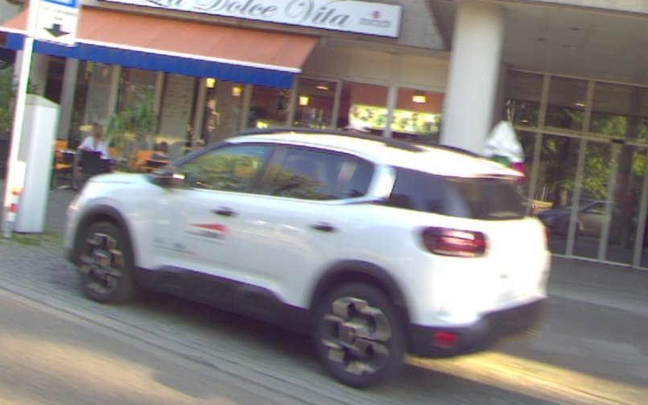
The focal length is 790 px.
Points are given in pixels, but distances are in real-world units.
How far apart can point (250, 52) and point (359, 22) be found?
6.86 feet

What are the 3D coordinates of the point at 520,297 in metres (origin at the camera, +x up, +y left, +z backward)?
(-0.67, -1.45, -5.71)

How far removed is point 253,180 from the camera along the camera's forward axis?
635 centimetres

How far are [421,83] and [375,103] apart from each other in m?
2.18

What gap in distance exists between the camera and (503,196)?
583 centimetres

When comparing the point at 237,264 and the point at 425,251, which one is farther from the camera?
the point at 237,264

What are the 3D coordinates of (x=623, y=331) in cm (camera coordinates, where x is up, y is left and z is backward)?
(-132, -317, -817)

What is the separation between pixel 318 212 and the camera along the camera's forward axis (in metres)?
5.80

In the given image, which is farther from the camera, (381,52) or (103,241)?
(381,52)

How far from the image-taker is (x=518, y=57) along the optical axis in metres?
15.3

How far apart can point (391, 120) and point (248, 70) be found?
329cm

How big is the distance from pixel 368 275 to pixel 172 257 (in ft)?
6.33

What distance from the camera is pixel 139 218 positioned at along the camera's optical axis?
6.84 m

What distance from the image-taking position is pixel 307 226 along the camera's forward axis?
5796 millimetres

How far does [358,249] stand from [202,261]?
4.97 feet

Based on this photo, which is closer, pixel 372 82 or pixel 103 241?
pixel 103 241

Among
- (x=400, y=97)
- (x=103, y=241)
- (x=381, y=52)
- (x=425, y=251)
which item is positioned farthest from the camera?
(x=400, y=97)

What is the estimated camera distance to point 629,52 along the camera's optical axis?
11620mm

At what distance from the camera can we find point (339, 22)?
14.7 meters

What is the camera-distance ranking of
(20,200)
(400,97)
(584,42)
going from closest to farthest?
(20,200) → (584,42) → (400,97)

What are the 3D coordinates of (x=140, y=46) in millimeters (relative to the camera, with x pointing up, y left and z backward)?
(2790, 3346, -14942)

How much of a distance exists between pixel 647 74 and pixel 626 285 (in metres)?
3.80

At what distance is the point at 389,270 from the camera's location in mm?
5336
